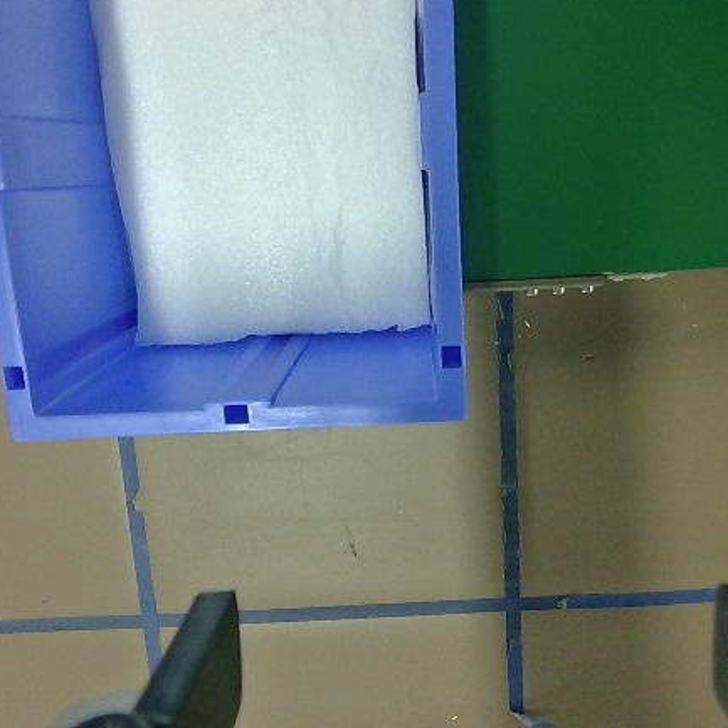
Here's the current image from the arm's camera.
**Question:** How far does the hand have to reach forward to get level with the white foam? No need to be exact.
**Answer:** roughly 27 cm

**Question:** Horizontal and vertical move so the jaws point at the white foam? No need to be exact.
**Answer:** left by 9 cm, up by 17 cm

